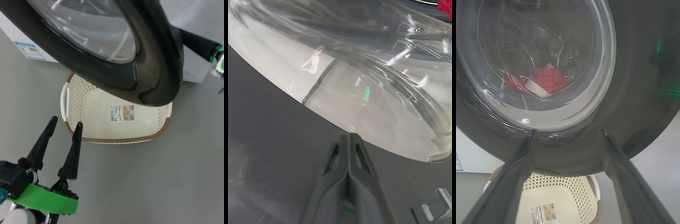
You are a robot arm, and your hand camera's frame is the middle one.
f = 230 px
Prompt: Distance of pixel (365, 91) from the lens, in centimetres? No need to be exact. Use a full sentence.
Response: From the lens, pixel (365, 91) is about 16 centimetres away.

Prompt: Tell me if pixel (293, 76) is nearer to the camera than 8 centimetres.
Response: no

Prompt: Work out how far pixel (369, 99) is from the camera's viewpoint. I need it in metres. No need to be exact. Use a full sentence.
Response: The camera is separated from pixel (369, 99) by 0.16 metres.

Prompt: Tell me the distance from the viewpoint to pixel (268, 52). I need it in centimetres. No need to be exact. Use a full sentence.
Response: Along the camera's viewing axis, pixel (268, 52) is 16 centimetres out.

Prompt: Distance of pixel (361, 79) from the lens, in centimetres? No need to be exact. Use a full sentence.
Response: The depth of pixel (361, 79) is 16 centimetres.

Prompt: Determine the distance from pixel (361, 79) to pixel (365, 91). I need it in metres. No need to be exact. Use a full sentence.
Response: As the crow flies, pixel (361, 79) to pixel (365, 91) is 0.01 metres.

